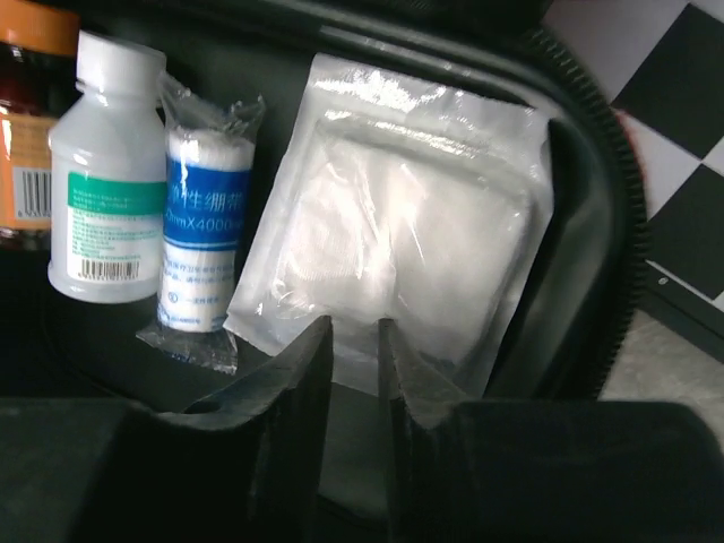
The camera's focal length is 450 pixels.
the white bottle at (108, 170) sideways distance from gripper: 88 millimetres to the left
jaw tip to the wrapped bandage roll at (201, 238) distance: 67 millimetres
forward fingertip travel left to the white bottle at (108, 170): 44 millimetres
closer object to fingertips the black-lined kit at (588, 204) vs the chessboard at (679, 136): The black-lined kit
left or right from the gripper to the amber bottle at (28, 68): Left
